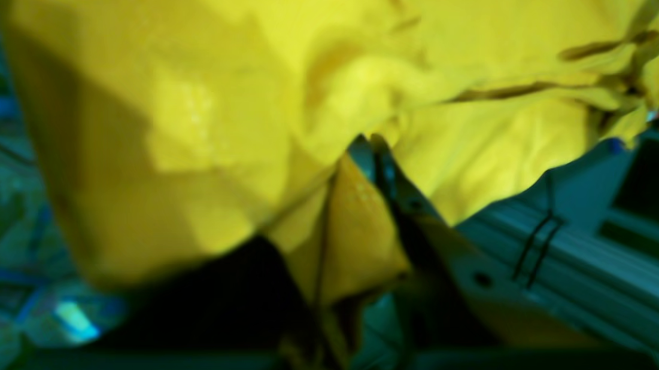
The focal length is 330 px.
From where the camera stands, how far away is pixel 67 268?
3.08 inches

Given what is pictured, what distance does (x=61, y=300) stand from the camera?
84mm

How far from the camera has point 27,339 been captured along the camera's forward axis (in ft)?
0.27

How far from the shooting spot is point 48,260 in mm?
76

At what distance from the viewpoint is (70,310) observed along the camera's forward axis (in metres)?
0.09

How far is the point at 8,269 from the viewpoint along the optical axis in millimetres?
76

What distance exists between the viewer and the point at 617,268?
255 millimetres

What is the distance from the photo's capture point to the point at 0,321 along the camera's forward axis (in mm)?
78

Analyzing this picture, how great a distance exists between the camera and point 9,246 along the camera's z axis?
7.4 centimetres
